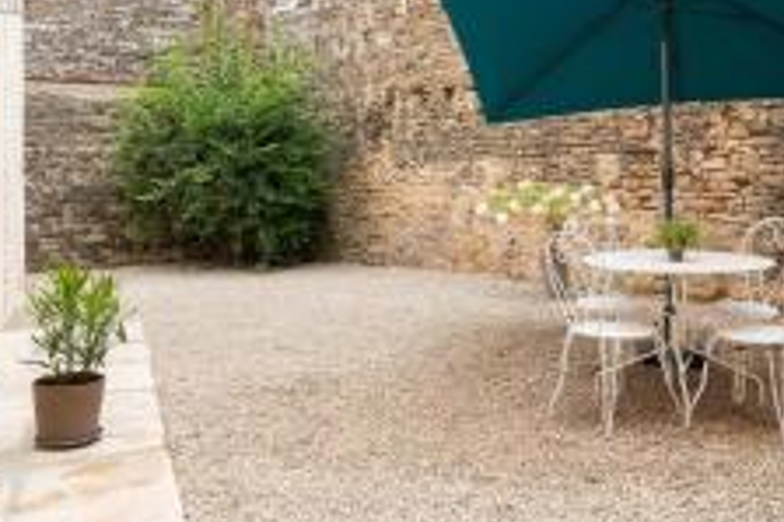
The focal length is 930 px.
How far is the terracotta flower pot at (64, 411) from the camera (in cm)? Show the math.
Opposite edges: (67, 374), (67, 450)
Actual size ≈ 29.8 cm
Size in pixels = 450 - 374 = 76 px
Distance = focal length × actual size / size in pixels = 930 × 29.8 / 76 = 364.7 cm
